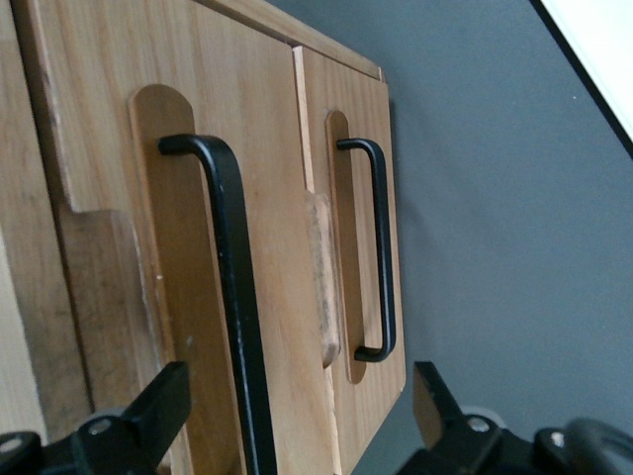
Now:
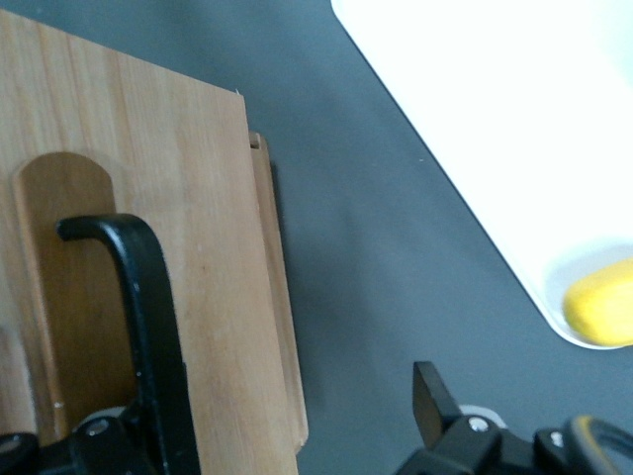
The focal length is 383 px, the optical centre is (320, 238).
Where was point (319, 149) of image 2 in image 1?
[453, 87]
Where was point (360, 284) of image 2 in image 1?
[486, 232]
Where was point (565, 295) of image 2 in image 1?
out of view
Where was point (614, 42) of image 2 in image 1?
out of view
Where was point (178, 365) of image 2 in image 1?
on the gripper
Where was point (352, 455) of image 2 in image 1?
hidden
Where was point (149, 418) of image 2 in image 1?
on the gripper
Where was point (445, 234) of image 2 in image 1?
[597, 180]
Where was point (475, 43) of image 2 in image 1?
out of view
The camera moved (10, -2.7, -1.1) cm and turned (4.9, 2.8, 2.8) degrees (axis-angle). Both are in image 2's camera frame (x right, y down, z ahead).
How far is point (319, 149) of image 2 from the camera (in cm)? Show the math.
Same point in image 1: (453, 87)
Lens distortion: small
Without the rotation = (453, 87) rotated by (-4.9, -2.8, -2.8) degrees = (422, 120)
Shift in x = 422 - 319 = 103 px
Pixels from centre = 422 - 320 = 102 px
Depth = (focal length * move right - pixels from centre * move ahead) / shift = (383 * 10 - 102 * (-1.1)) / 103 = (3830 - (-112.2)) / 103 = 3942.2 / 103 = 38.3 cm
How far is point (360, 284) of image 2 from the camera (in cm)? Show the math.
Same point in image 1: (486, 232)
Lens distortion: small
Without the rotation = (486, 232) rotated by (-4.9, -2.8, -2.8) degrees = (465, 257)
Shift in x = 465 - 360 = 105 px
Pixels from centre = 465 - 320 = 145 px
Depth = (focal length * move right - pixels from centre * move ahead) / shift = (383 * 10 - 145 * (-1.1)) / 105 = (3830 - (-159.5)) / 105 = 3989.5 / 105 = 38.0 cm
